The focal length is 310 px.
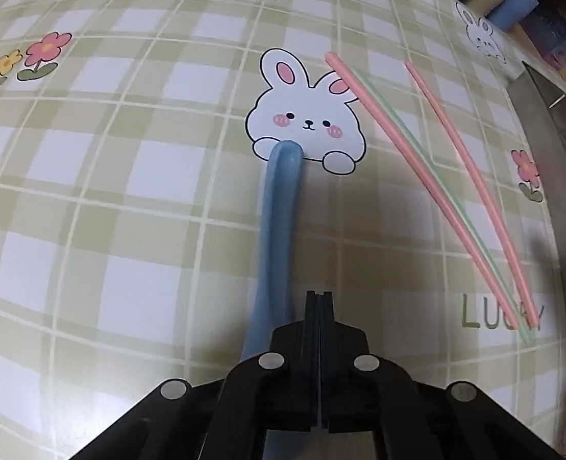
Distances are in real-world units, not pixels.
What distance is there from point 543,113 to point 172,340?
1.106 ft

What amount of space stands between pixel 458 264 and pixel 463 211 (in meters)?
0.034

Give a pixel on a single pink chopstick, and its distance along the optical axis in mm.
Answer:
(481, 187), 185 mm

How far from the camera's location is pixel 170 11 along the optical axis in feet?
0.609

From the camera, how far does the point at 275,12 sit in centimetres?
20.6

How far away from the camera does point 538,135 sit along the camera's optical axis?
0.701ft

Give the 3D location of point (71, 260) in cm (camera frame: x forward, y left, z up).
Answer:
(12.2, 9.9, -1.5)

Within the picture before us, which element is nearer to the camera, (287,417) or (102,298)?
(287,417)

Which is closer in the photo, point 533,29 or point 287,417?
point 287,417

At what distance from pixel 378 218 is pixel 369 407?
112 mm

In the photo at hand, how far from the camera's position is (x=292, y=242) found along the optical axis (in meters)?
0.147

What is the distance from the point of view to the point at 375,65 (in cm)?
20.7

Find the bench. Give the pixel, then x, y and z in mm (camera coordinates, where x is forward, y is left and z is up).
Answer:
(116, 196), at (136, 81, 15)

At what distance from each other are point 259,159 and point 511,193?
7.59 inches

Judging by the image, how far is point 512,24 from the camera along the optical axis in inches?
14.35

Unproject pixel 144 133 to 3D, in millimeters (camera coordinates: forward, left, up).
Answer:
(150, 75, 50)

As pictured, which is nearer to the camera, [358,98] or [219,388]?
[219,388]

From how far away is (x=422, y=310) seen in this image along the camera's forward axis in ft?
0.489

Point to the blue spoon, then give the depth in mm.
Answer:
(281, 212), 149 mm

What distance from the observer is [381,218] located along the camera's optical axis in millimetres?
162
